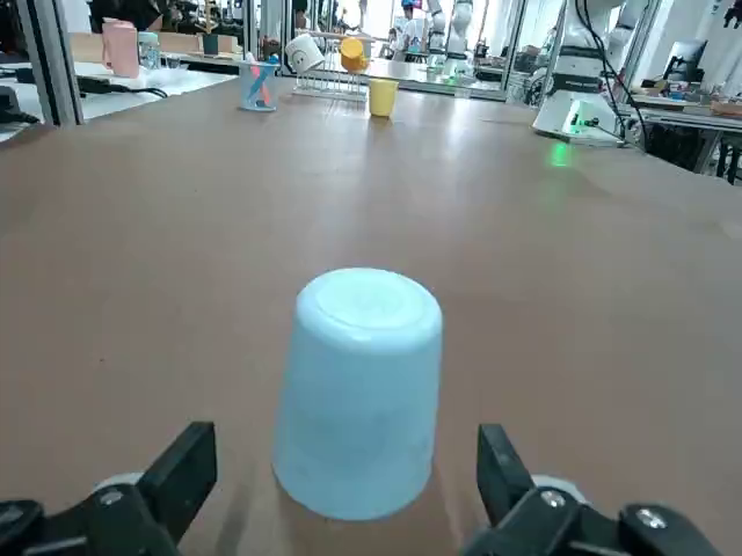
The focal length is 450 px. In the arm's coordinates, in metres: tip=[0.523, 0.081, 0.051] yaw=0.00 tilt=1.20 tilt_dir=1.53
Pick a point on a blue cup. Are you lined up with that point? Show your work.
Blue cup: at (362, 395)
Going straight down, the gripper lands at: (341, 528)
Gap right in the image ~ 0.004 m
Gap up in the image ~ 0.013 m
Image right, in the arm's axes = (cos(yaw), sin(yaw)) = (cos(0.00), sin(0.00)) = (1.000, 0.000)
Image up, in the arm's axes = (-sin(yaw), cos(yaw)) = (0.000, 1.000)
Move = gap right * image right + gap up * image up = 0.004 * (1.000, 0.000) + 0.013 * (0.000, 1.000) = (0.004, 0.013) m
Goal = tip + move = (0.523, 0.081) + (0.004, 0.013) = (0.527, 0.094) m
Length of the move = sqrt(0.004**2 + 0.013**2) = 0.014 m
Lined up (within 0.02 m)? 0.014 < 0.02, so yes
